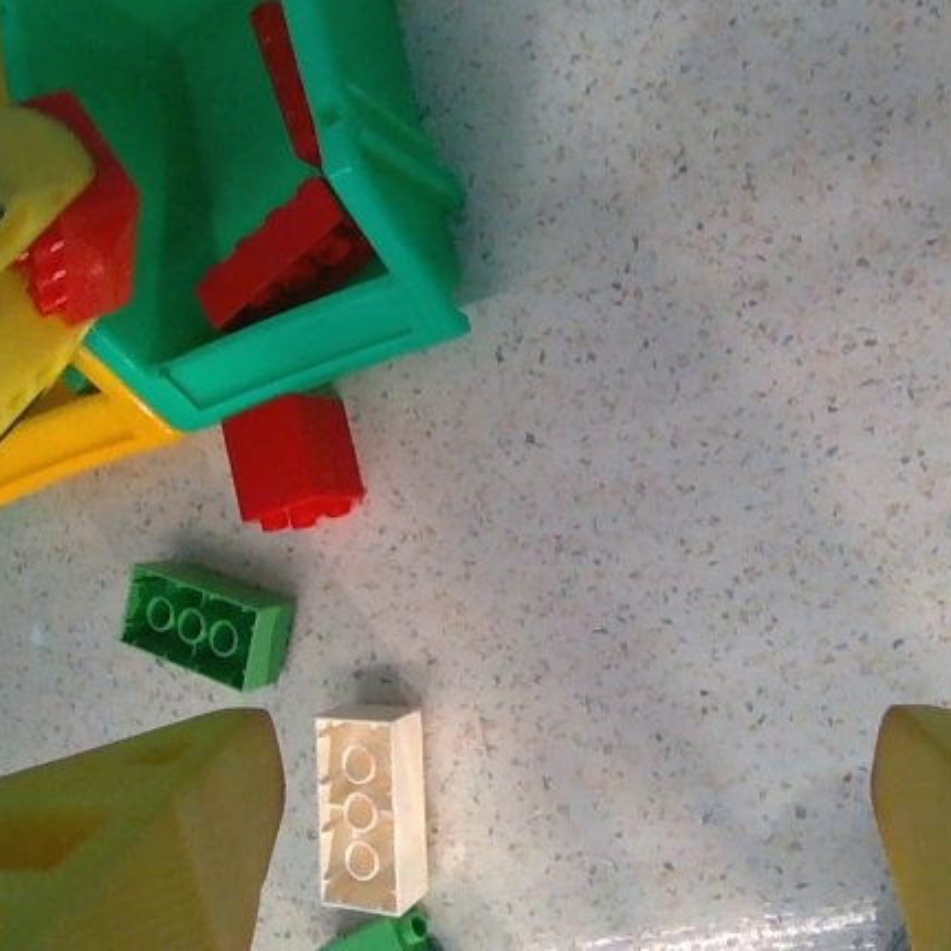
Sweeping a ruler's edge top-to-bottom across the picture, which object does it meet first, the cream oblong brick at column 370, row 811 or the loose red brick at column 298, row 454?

the loose red brick

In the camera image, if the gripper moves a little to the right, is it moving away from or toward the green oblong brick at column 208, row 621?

away from

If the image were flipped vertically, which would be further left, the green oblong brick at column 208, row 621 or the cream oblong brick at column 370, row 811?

the green oblong brick

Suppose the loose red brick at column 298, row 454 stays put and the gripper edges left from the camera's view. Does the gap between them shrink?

yes

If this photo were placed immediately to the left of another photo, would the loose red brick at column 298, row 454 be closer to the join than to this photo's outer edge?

no

